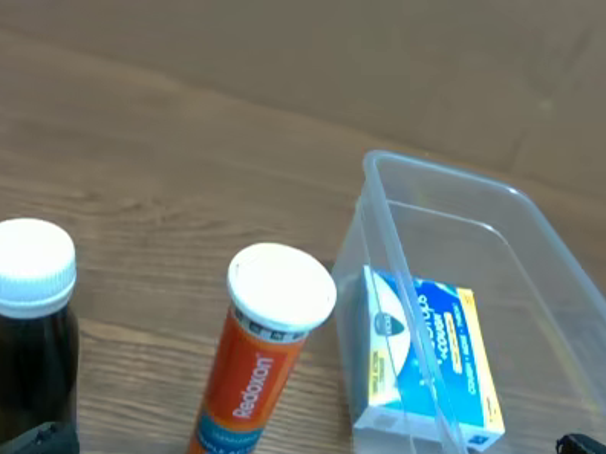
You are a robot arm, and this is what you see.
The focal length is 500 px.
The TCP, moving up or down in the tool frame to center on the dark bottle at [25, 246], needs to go 1.1cm up.
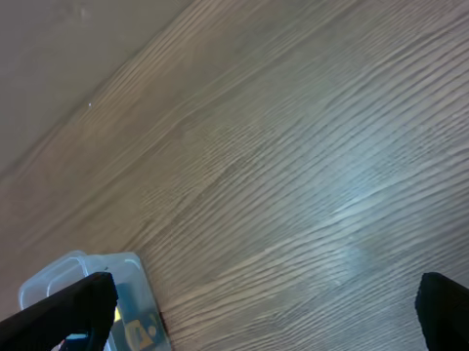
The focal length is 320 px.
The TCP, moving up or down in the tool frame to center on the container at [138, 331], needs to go 27.9cm down.
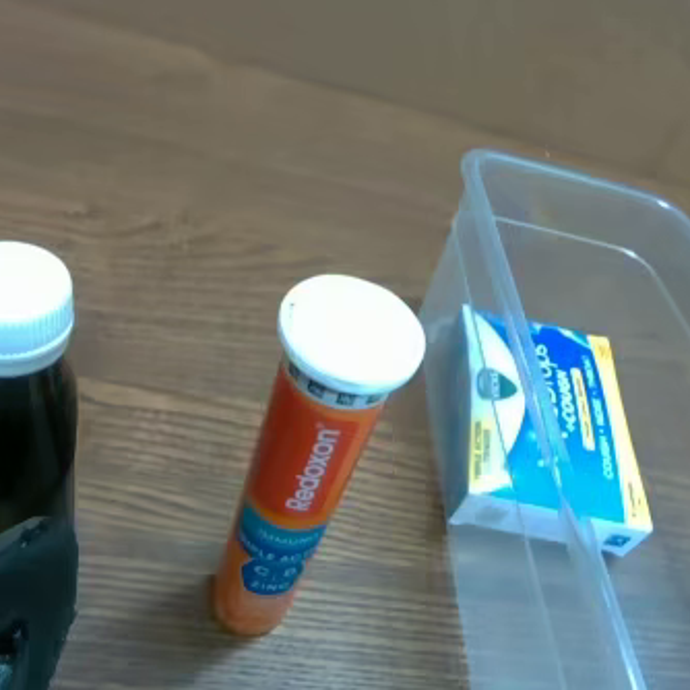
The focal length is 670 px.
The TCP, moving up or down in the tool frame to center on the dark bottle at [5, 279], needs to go 1.1cm up.
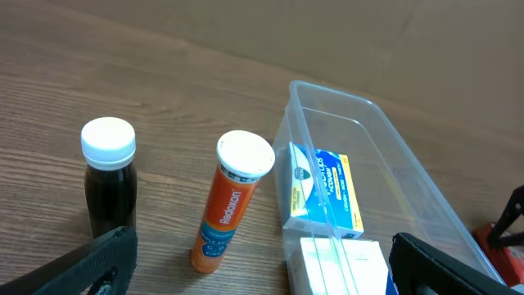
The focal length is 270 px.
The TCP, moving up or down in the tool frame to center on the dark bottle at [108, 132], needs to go 1.1cm up.
